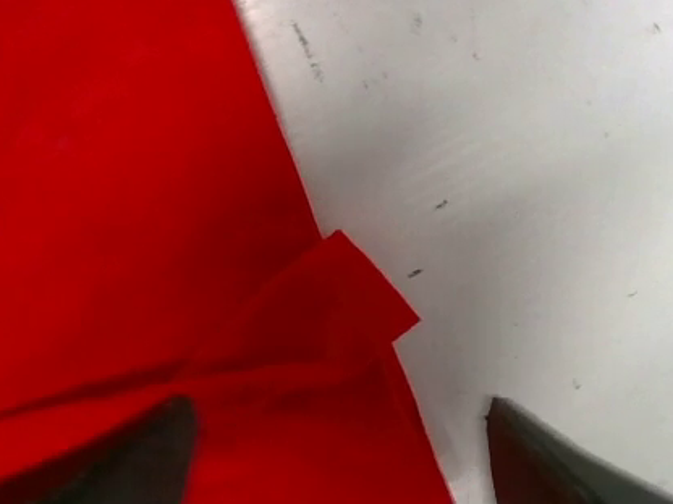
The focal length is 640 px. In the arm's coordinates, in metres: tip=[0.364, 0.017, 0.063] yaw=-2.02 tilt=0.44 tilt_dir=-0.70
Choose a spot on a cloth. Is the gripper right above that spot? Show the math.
Cloth: pixel (86, 243)
Where the gripper would land: (326, 325)
Error right in the image ≈ -0.066 m
Error up in the image ≈ 0.028 m
Image right, in the arm's axes = (cos(yaw), sin(yaw)) = (cos(-2.02), sin(-2.02)) = (-0.434, -0.901)
Image up, in the arm's axes = (-sin(yaw), cos(yaw)) = (0.901, -0.434)
Move = error right · image right + error up · image up = -0.066 · (-0.434, -0.901) + 0.028 · (0.901, -0.434) = (0.054, 0.047) m
Target = tip + move = (0.364, 0.017) + (0.054, 0.047) = (0.418, 0.064) m
Length of the move = √(0.054² + 0.047²) = 0.072 m
Lined up (within 0.02 m)? 0.072 ≥ 0.02, so no
